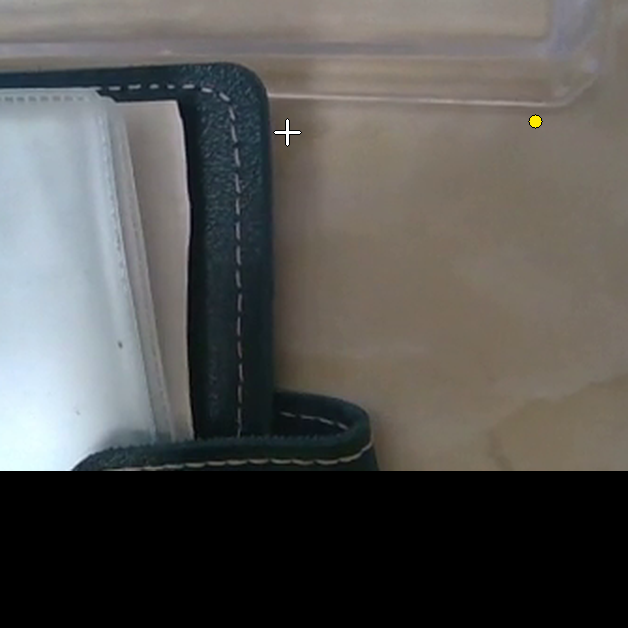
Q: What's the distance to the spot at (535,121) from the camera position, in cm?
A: 8.5 cm
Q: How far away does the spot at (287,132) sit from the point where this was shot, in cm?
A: 9.4 cm
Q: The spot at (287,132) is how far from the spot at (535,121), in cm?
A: 3.0 cm
